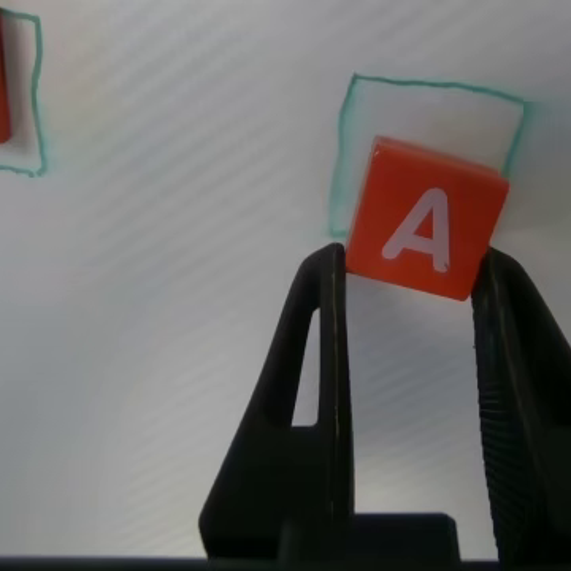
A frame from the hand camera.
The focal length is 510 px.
To bring the block at (432,197) to the green drawn square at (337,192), is the motion to the right or to the left in the image?
Answer:
Left
If the gripper fingers can only open to 0.46 in, is the block at (432,197) too wide to fit between them?
Answer:
Yes
